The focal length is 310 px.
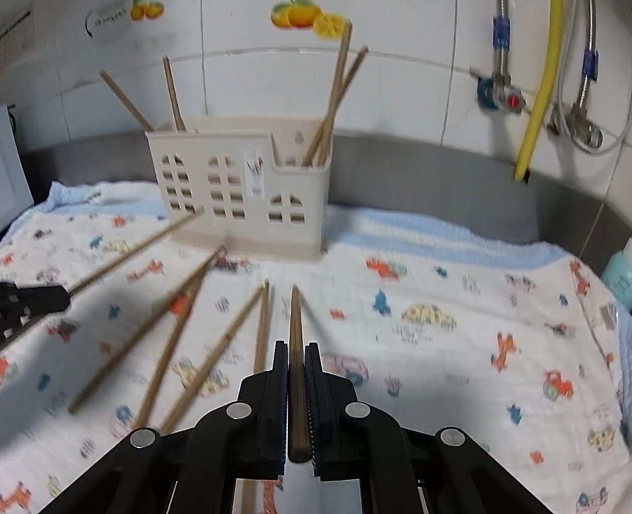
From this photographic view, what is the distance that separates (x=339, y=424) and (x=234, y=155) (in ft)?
0.84

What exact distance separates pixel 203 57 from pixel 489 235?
48.3cm

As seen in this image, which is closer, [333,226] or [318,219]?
[318,219]

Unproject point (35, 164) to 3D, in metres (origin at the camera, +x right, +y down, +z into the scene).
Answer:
(-0.609, -0.220, 0.448)

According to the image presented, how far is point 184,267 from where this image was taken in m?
0.32

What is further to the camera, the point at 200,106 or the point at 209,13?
the point at 200,106

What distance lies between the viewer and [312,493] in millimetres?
152

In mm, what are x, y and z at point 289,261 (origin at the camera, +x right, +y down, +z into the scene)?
(-29, 5, 337)

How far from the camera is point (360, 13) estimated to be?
0.29m

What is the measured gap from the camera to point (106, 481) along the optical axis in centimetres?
4.0

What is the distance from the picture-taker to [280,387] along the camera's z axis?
3.46 inches

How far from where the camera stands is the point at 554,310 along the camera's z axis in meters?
0.29

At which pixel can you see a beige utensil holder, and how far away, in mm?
(243, 193), 296 mm

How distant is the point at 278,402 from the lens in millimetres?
80

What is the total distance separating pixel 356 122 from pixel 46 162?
2.031ft

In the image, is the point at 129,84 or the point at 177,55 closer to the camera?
the point at 177,55

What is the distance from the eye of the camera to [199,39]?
329mm

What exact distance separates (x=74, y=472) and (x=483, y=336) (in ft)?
1.21
